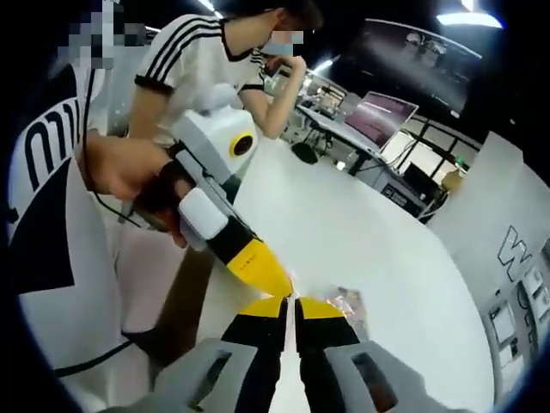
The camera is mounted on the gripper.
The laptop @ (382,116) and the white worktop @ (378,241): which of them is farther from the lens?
the laptop
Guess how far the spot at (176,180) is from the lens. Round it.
Approximately 11cm.
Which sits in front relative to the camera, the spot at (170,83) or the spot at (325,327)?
the spot at (325,327)
